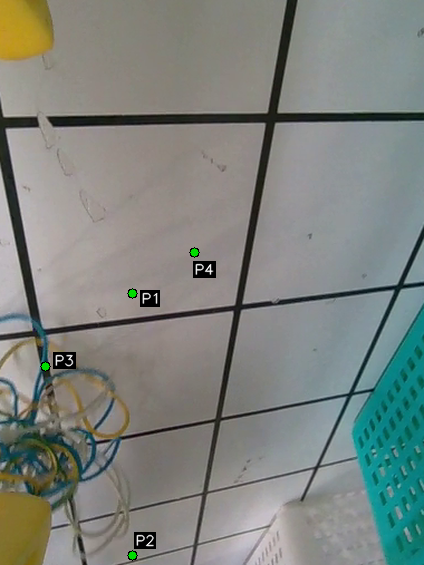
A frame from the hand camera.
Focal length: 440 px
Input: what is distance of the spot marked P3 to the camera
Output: approx. 8.7 inches
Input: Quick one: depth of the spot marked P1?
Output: approx. 8.1 inches
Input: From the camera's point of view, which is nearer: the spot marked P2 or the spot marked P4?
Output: the spot marked P4
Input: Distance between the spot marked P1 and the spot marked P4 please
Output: approx. 1.4 inches
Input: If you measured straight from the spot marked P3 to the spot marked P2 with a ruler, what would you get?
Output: approx. 10.4 inches
